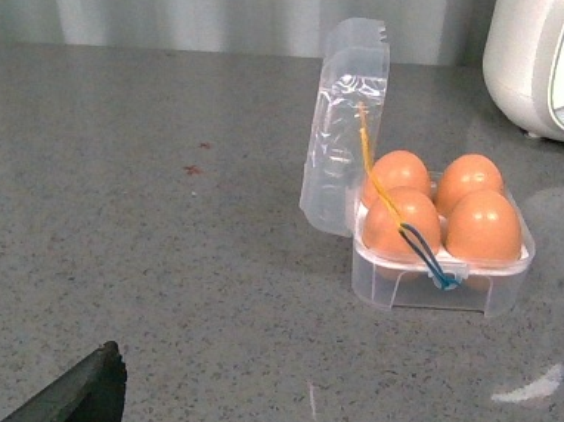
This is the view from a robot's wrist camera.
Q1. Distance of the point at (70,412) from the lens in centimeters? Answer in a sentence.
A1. In this image, the depth of the point at (70,412) is roughly 8.0 cm.

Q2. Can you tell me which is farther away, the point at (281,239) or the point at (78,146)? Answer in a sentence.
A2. Out of the point at (281,239) and the point at (78,146), the one further from the camera is the point at (78,146).

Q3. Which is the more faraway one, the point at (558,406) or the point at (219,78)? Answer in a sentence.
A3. Depth comparison of the point at (558,406) and the point at (219,78): the farther is the point at (219,78).

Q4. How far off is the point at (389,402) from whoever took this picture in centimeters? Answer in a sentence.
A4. Measured from the camera, the point at (389,402) is 26.2 cm away.

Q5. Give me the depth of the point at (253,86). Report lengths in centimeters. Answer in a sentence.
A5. From where the picture was taken, the point at (253,86) is about 65.6 cm away.

